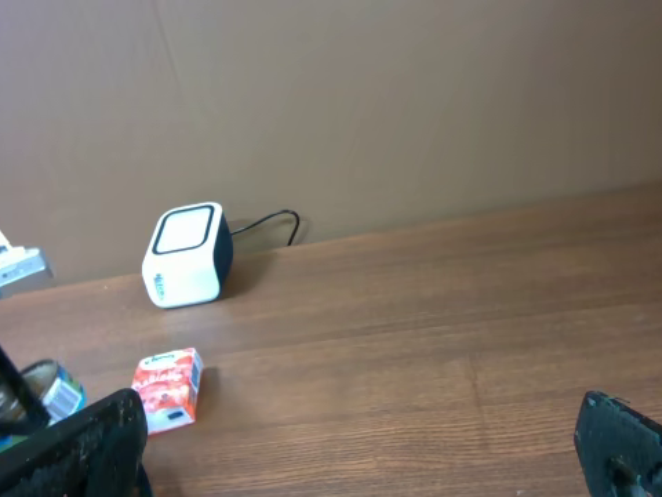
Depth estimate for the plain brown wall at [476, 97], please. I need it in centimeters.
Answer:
Around 56.1 cm.
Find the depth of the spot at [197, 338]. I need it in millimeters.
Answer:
That's 484 mm.
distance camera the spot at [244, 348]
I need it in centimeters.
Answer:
Estimated at 44.8 cm.
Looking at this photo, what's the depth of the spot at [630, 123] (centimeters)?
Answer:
55.7 cm or so.
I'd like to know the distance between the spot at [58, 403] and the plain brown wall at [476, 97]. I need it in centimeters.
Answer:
I'd say 54.0 cm.
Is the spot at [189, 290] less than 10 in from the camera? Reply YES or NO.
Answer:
NO
